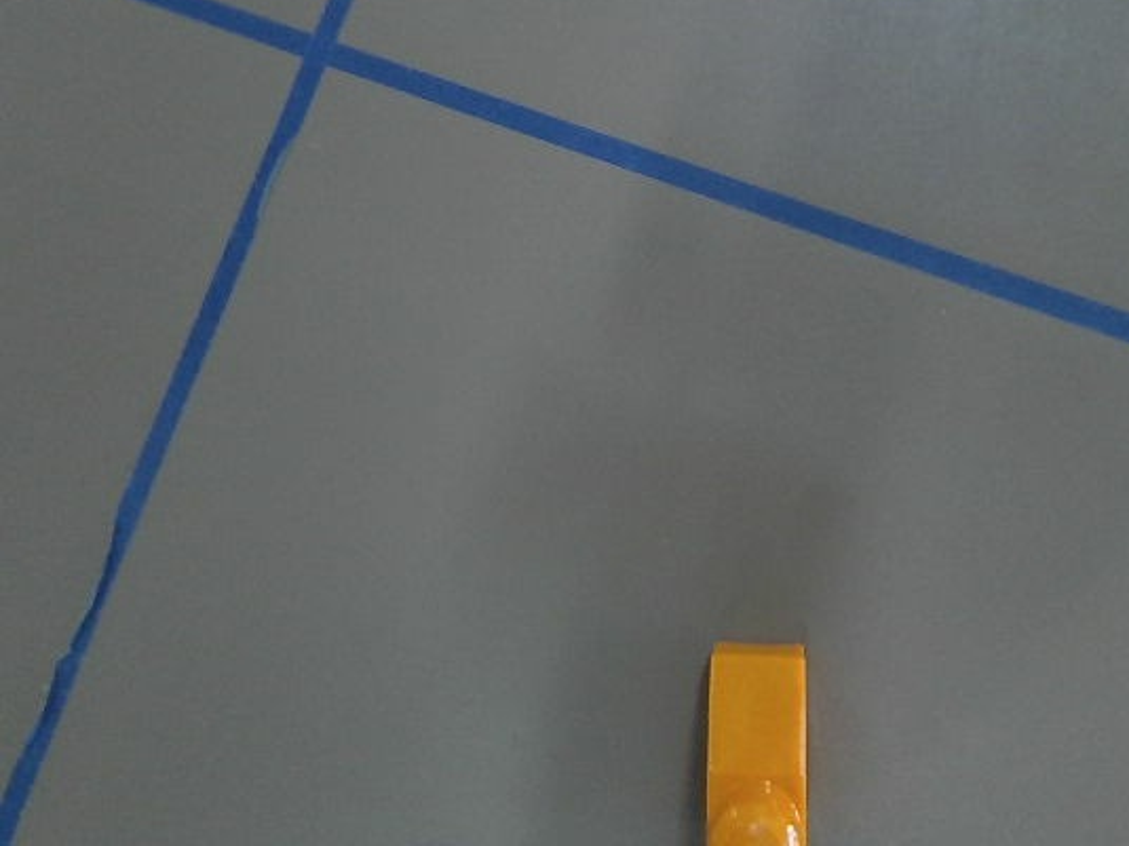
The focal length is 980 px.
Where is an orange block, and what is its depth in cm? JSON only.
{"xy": [756, 682], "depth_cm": 32.3}
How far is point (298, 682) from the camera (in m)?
0.361
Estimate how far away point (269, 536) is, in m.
0.367
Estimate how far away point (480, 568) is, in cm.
35.8
